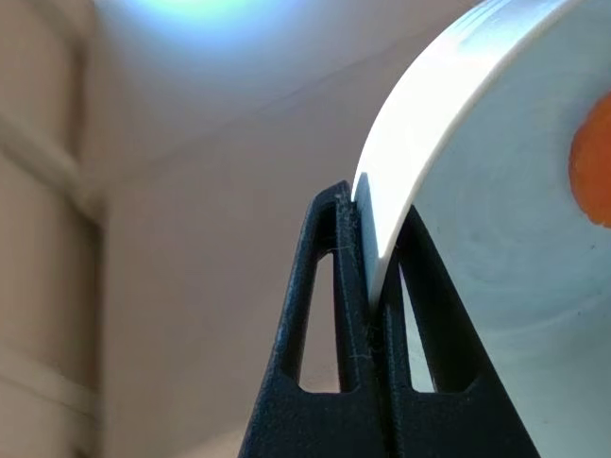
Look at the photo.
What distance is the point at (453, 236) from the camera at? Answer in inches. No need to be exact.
The camera is 7 in from the point at (453, 236).

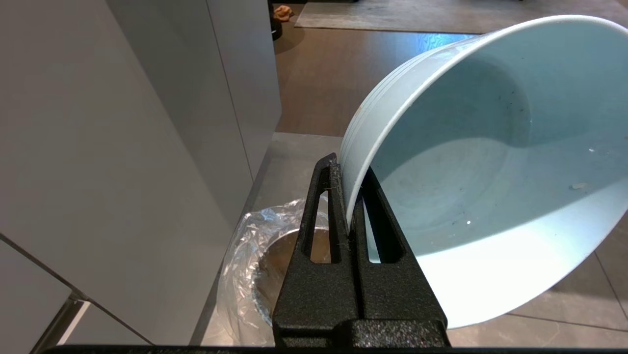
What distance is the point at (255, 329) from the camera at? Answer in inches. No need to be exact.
The camera is 18 in from the point at (255, 329).

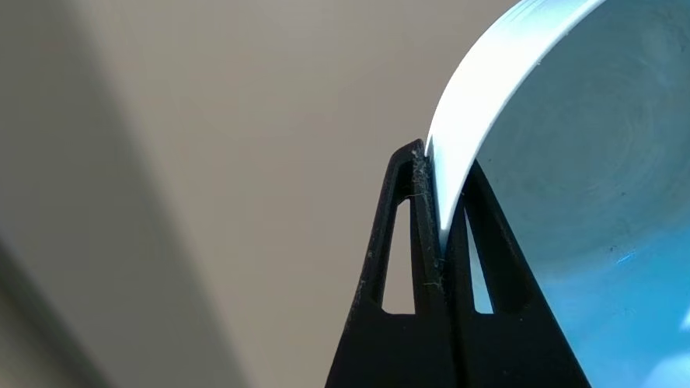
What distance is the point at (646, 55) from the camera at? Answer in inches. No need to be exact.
The camera is 6 in from the point at (646, 55).

